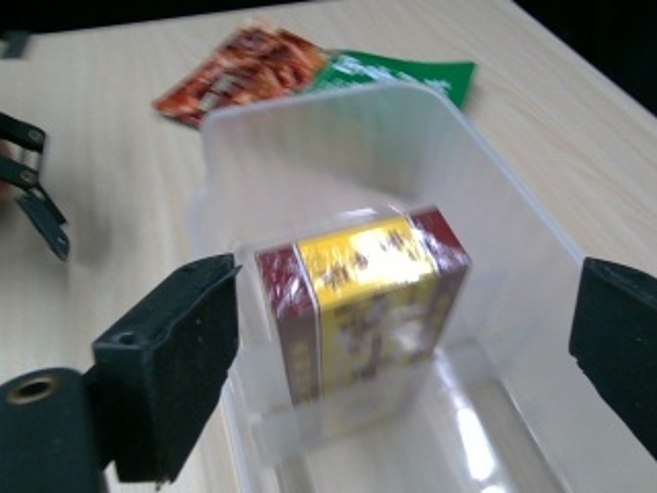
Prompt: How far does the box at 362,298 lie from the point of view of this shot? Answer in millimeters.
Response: Roughly 122 mm.

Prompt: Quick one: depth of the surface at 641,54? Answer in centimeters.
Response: Close to 108.6 cm.

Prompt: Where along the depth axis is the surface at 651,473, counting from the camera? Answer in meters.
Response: The depth is 0.155 m.

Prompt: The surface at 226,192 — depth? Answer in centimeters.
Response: Approximately 25.4 cm.

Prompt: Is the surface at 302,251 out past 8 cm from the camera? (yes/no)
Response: yes

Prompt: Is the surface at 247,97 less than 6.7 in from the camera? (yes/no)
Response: no

